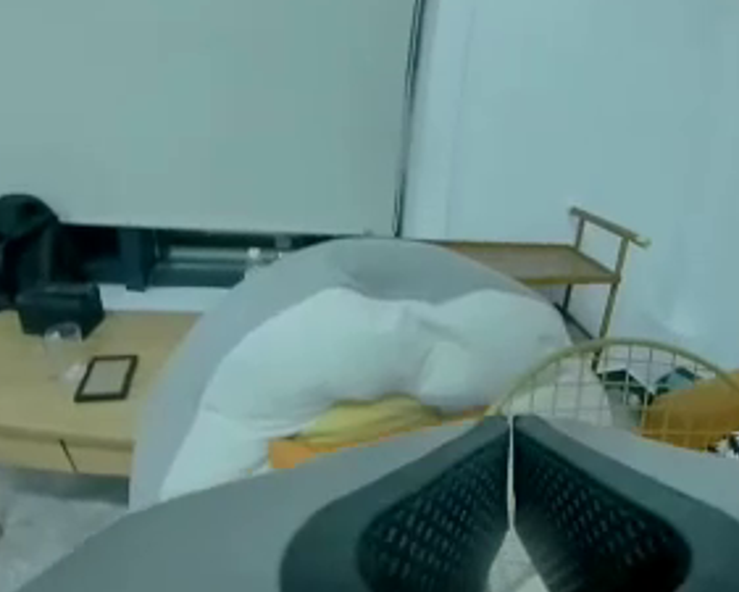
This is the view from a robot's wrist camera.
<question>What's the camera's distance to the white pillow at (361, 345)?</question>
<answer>60.2 centimetres</answer>
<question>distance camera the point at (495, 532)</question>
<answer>10.0 centimetres</answer>
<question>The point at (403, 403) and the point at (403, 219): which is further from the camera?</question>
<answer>the point at (403, 219)</answer>
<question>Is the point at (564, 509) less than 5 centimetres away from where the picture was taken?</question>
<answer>no</answer>
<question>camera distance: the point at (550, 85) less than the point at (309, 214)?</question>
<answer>yes</answer>
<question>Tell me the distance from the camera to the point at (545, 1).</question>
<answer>91.7 centimetres</answer>
